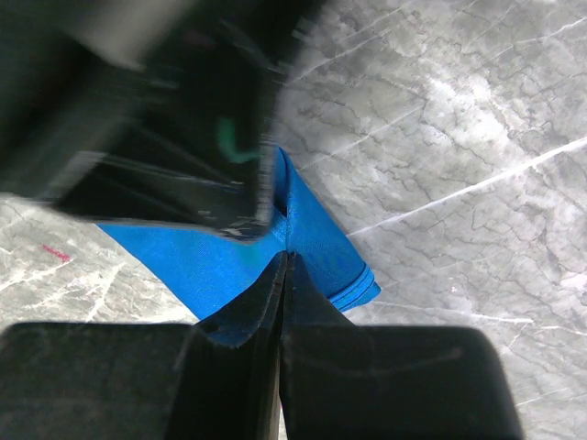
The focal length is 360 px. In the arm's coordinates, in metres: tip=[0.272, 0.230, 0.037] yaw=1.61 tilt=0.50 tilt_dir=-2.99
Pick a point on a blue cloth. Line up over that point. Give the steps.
Blue cloth: pixel (204, 268)
Going straight down, the gripper lands at: (293, 236)
Gap right in the image ≈ -0.041 m
Gap up in the image ≈ -0.012 m
Image right, in the arm's axes = (cos(yaw), sin(yaw)) = (cos(1.61), sin(1.61)) = (-0.039, 0.999)
Image up, in the arm's axes = (-sin(yaw), cos(yaw)) = (-0.999, -0.039)
Move = gap right · image right + gap up · image up = -0.041 · (-0.039, 0.999) + (-0.012) · (-0.999, -0.039) = (0.014, -0.040) m
New position = tip + move = (0.272, 0.230) + (0.014, -0.040) = (0.286, 0.190) m
Distance to move = √(0.014² + (-0.040)²) = 0.042 m
Lined up before moving (within 0.02 m)? 0.042 ≥ 0.02, so no
